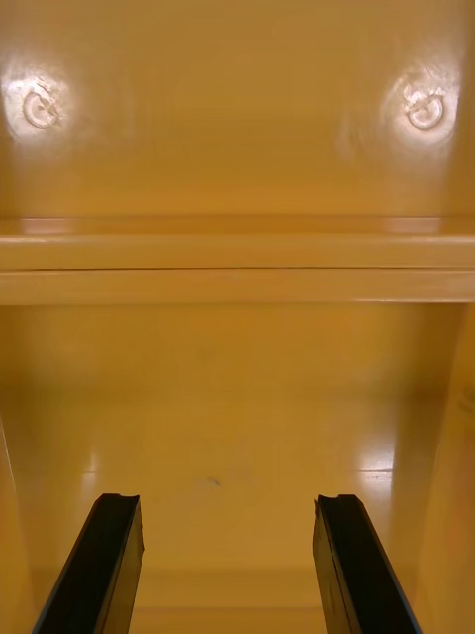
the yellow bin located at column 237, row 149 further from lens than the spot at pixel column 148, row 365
no
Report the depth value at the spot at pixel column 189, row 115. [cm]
The camera is 21.0 cm from the spot at pixel column 189, row 115.
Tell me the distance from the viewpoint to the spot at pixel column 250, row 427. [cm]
It's about 26.4 cm away.
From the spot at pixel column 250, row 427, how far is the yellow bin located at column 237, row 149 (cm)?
The distance is about 17.5 cm.
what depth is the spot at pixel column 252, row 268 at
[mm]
Its depth is about 170 mm.
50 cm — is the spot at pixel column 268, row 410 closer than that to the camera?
yes
